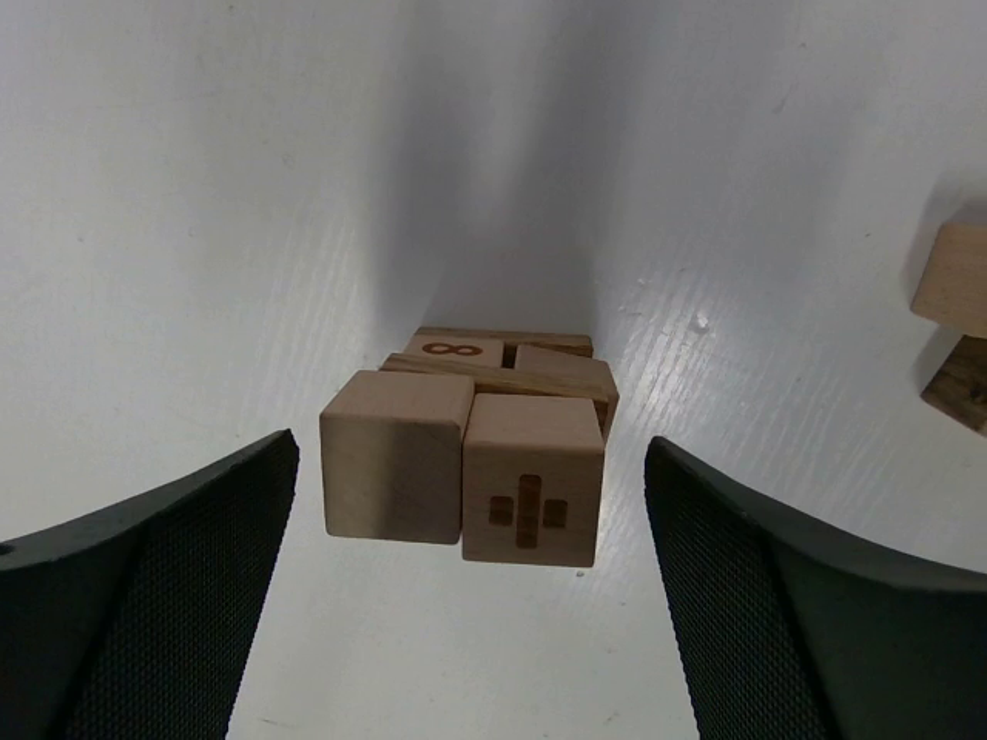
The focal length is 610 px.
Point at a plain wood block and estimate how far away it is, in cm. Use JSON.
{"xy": [950, 296], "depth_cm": 18.1}
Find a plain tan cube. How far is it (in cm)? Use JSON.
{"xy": [392, 430], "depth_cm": 12.7}
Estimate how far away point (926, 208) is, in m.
0.187
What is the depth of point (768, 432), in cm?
21.6
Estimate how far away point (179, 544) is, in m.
0.095
